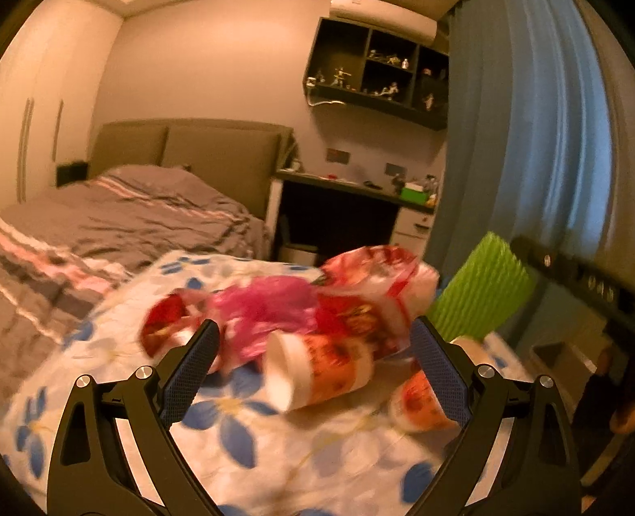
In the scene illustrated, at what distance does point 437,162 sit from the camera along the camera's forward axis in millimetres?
1698

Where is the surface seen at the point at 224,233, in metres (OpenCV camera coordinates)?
(-0.423, -0.110, 1.073)

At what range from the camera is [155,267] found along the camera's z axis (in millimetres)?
394

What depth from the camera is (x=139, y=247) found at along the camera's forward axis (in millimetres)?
662

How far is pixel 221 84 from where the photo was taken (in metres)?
1.462

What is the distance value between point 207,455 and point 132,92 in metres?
2.626

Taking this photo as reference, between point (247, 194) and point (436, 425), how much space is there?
5.059 ft

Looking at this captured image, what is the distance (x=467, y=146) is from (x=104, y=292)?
1.540m

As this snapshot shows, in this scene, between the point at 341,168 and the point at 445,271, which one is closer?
the point at 445,271

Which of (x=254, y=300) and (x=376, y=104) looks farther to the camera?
(x=376, y=104)

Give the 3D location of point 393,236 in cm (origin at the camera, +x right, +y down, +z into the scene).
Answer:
(43.4, -12.2, 137.1)

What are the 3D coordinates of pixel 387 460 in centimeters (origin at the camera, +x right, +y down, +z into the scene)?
(5.8, 16.5, 14.6)

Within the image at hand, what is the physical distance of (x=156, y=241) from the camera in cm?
74.3

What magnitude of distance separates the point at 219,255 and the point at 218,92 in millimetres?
1683

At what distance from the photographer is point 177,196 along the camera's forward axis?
1.239m

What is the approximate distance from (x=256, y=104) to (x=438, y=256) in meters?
1.603

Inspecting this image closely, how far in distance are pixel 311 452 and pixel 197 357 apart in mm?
138

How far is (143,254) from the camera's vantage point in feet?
2.064

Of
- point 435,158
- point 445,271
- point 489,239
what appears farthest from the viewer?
point 435,158

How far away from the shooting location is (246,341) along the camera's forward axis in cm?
23.0

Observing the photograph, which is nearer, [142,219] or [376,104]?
[142,219]

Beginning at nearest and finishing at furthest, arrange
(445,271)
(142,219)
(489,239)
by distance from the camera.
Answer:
(489,239) < (142,219) < (445,271)

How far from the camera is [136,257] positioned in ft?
1.953
